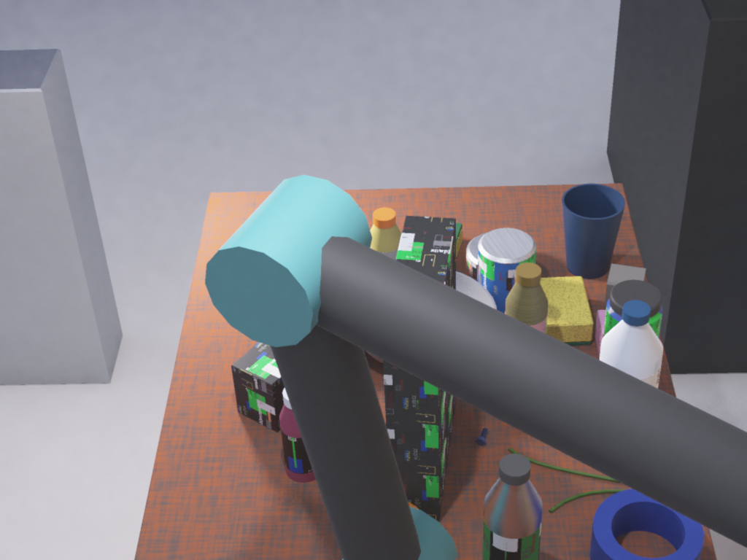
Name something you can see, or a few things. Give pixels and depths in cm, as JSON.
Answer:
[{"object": "sponge", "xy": [568, 310], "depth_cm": 160.1}, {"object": "bottle", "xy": [512, 513], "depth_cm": 120.8}]

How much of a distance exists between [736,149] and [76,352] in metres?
1.370

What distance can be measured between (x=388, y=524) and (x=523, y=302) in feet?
1.473

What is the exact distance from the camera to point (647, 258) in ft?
8.885

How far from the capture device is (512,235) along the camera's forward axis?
5.283 feet

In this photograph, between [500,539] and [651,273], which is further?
[651,273]

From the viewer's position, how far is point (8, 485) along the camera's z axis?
2428mm

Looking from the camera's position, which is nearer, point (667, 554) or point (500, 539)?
point (500, 539)

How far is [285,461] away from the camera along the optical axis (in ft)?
4.700

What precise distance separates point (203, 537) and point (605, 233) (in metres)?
0.662

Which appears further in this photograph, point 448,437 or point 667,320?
point 667,320

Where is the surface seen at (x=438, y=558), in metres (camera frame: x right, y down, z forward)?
(0.061, 0.262, 1.173)

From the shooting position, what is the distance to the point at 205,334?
164.9 cm

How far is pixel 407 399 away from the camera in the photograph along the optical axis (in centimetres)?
127.1

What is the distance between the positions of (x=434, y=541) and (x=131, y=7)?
10.449 feet

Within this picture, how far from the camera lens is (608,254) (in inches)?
66.37

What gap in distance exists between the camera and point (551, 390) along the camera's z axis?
0.888 m

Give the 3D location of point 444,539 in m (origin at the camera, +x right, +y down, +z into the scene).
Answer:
(0.068, 0.247, 1.187)
